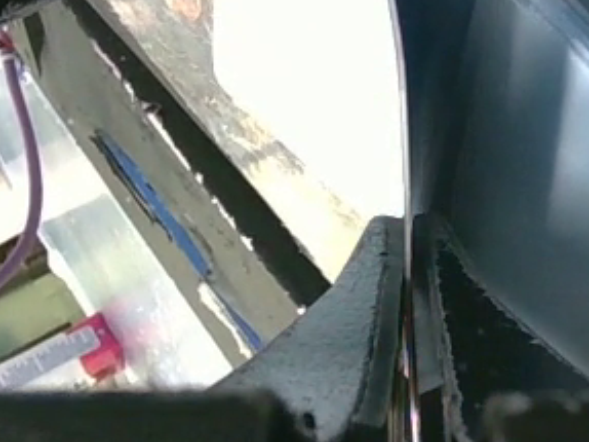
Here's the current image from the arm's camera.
If you measured straight from the surface at (464,130) to the surface at (107,377) with a ruler, what would you get? A rough figure will do.

I'd say 683 millimetres.

If you measured straight from the surface at (446,284) to the surface at (232,56) with a ruler, what would you get? A rough figure will do.

I'd say 111 millimetres.

If you measured straight from the surface at (171,243) to the surface at (475,153) with a ruler, what would you get? A rough figure will do.

I'd say 267 millimetres.

Between the surface at (107,377) and the surface at (232,56), what's closest to the camera?

It's the surface at (232,56).

